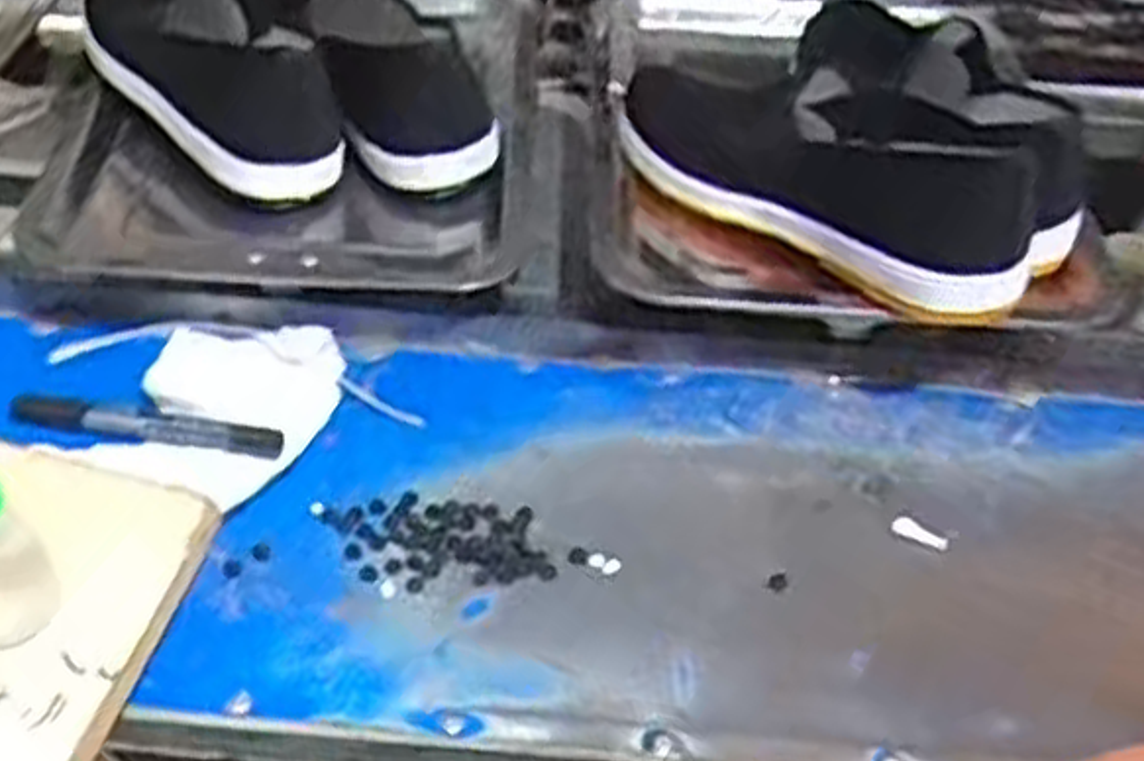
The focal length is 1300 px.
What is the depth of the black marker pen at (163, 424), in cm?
63.3
